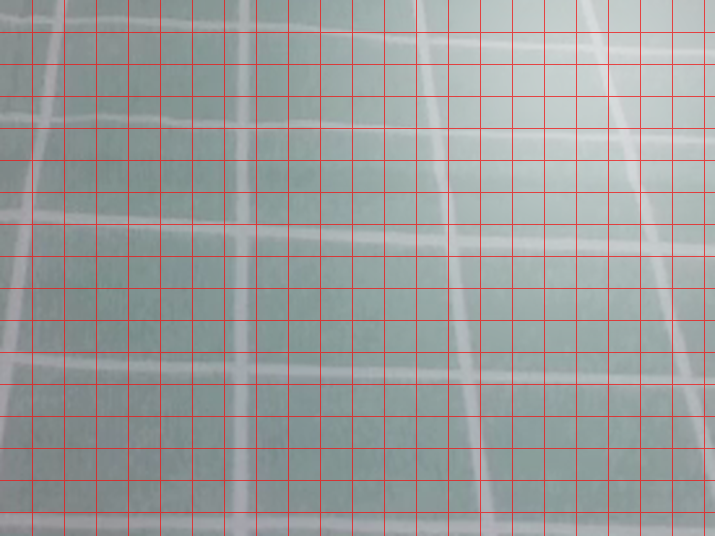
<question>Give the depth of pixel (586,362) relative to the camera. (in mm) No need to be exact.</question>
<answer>326 millimeters.</answer>
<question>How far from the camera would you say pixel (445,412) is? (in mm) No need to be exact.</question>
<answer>312 millimeters.</answer>
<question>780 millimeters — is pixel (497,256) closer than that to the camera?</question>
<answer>Yes.</answer>
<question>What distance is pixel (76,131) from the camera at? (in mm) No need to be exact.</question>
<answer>362 millimeters.</answer>
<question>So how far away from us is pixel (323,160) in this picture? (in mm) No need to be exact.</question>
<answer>364 millimeters.</answer>
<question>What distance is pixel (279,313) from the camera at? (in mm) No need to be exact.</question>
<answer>326 millimeters.</answer>
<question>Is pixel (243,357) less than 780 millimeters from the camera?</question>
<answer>Yes.</answer>
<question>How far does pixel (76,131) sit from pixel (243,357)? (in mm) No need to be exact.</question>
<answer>80 millimeters.</answer>
